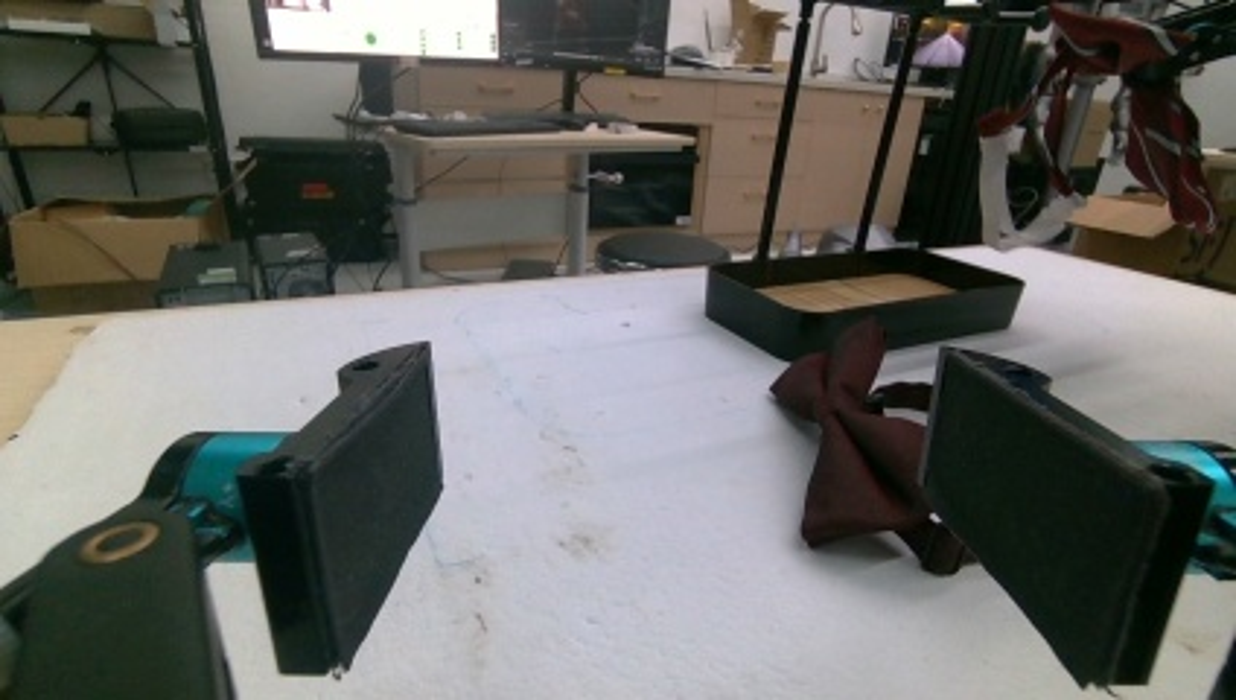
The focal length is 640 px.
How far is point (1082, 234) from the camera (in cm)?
193.8
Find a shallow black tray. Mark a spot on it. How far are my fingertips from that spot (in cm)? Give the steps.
Where the fingertips would meet: at (672, 392), depth ≈ 11.4 cm
Shallow black tray: at (788, 331), depth ≈ 33.6 cm
Forward = object depth - fingertip depth = 33.6 - 11.4 = 22.2 cm
Right of the fingertips ≈ 8.0 cm
Down from the fingertips ≈ -1.8 cm
Distance = √(forward² + right² + down²) = √(22.2² + 8.0² + (-1.8)²) = 23.7 cm
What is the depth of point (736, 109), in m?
2.82
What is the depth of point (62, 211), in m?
2.04
